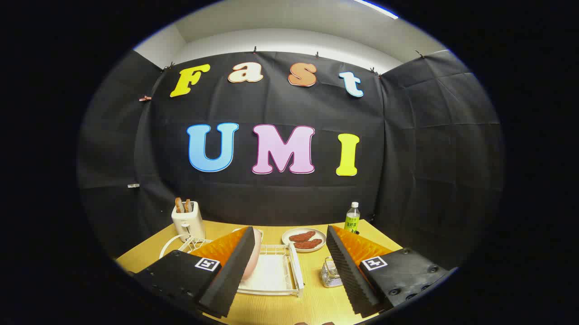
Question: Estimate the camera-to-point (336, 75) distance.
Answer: 31.8 inches.

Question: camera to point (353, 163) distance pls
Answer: 34.7 inches.

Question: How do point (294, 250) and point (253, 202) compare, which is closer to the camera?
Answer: Point (294, 250).

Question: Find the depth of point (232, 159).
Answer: 29.5 inches.

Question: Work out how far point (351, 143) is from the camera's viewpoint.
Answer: 34.2 inches.

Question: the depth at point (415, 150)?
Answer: 27.6 inches.

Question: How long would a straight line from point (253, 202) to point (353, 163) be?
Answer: 26.0 inches.

